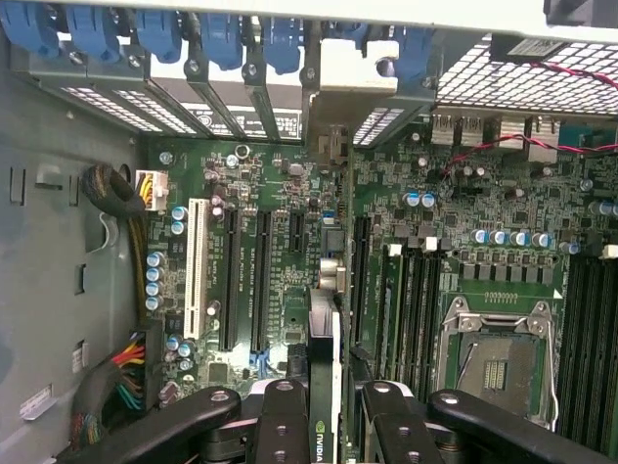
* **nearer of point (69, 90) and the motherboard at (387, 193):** point (69, 90)
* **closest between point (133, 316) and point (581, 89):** point (581, 89)
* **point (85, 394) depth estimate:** 18.2 cm
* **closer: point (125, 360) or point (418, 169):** point (125, 360)
